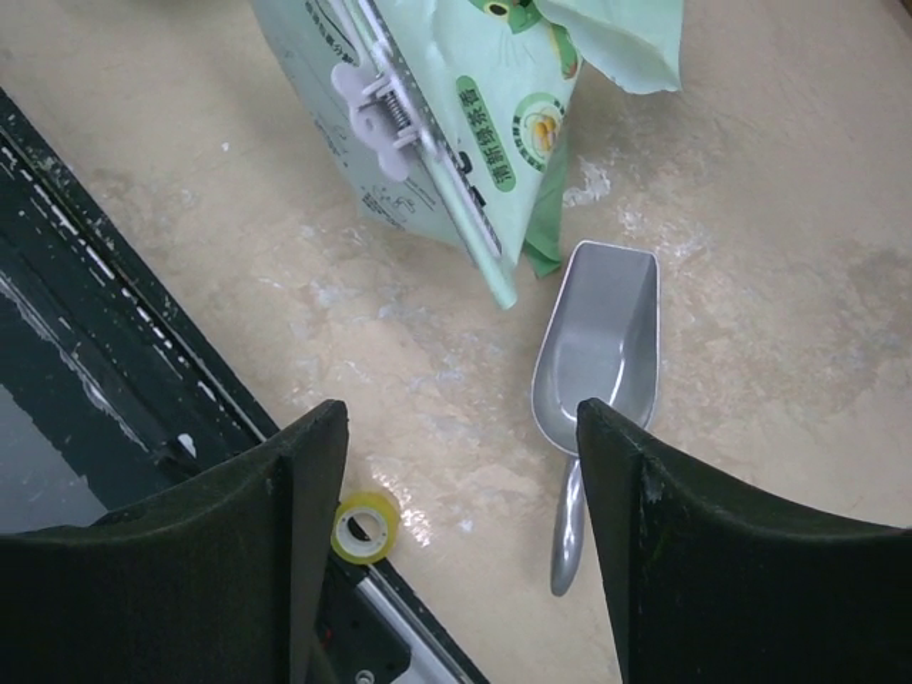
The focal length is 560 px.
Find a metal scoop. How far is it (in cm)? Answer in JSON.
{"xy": [600, 348], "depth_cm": 39.3}
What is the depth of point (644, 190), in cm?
38.9
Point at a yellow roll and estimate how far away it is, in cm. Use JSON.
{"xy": [378, 506], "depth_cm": 39.2}
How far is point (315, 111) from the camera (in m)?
0.289
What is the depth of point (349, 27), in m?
0.205
